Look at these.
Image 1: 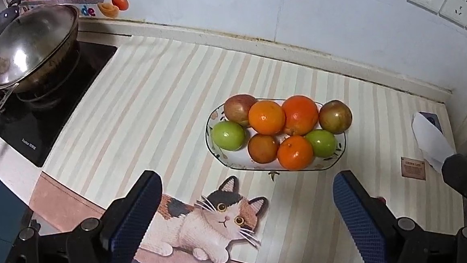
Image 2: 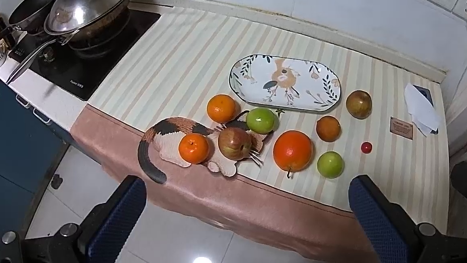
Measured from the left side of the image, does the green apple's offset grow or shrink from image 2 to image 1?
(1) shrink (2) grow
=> 1
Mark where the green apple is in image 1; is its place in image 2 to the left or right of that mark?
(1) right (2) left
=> 1
